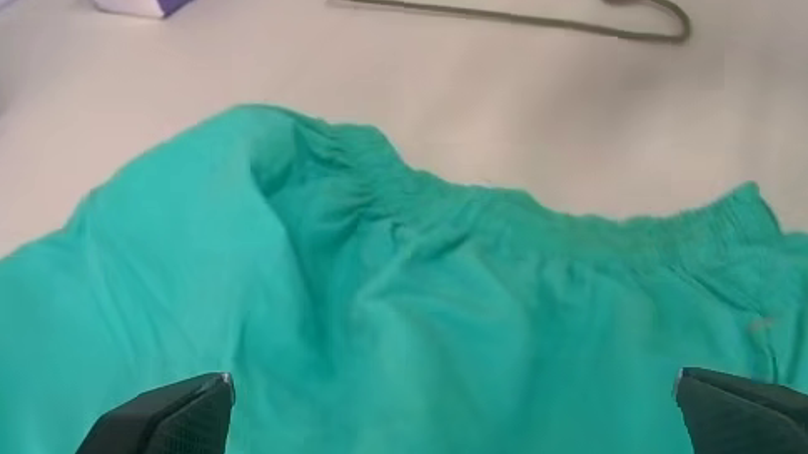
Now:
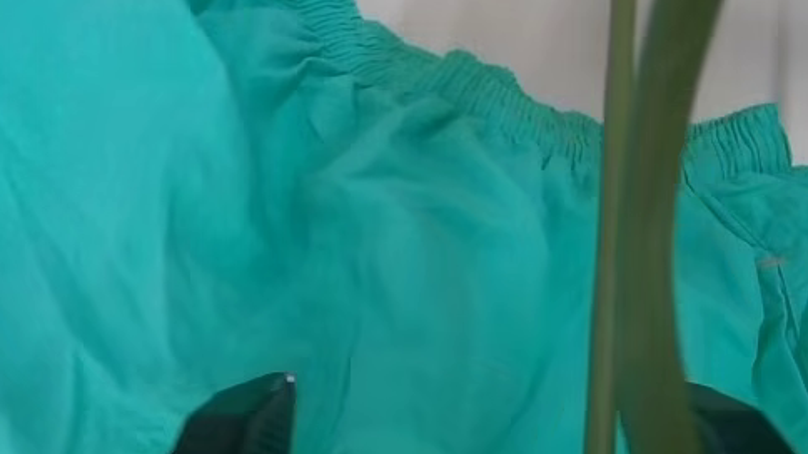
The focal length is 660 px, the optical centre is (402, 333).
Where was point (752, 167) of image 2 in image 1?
[738, 242]
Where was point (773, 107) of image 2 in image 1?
[755, 184]
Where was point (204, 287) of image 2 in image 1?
[264, 388]
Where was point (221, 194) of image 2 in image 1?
[280, 320]
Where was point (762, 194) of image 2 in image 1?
[750, 264]
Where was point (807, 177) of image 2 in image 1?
[795, 243]
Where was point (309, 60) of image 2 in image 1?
[360, 211]
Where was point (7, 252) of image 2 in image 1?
[145, 376]
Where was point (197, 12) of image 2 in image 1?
[270, 193]
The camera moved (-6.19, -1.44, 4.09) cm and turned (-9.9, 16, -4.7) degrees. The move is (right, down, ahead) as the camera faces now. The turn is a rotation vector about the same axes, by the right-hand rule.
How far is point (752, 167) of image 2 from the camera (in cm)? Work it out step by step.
Match in image 1: (738, 242)
Lens distortion: small
Without the rotation = (738, 242) rotated by (9.9, -16, 4.7) degrees = (547, 155)
Parallax in x = 547 - 752 = -205 px
Pixels from centre = 547 - 402 = 145 px
Depth = (focal length × move right - pixels from centre × move ahead) / parallax = (660 × (-6.19) - 145 × 4.09) / (-205) = (-4085.4 - 593.05) / (-205) = -4678.45 / (-205) = 22.8 cm
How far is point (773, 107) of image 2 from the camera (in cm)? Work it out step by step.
Match in image 1: (755, 184)
Lens distortion: small
Without the rotation = (755, 184) rotated by (9.9, -16, 4.7) degrees = (569, 101)
Parallax in x = 569 - 773 = -204 px
Pixels from centre = 569 - 402 = 167 px
Depth = (focal length × move right - pixels from centre × move ahead) / parallax = (660 × (-6.19) - 167 × 4.09) / (-204) = (-4085.4 - 683.03) / (-204) = -4768.43 / (-204) = 23.4 cm
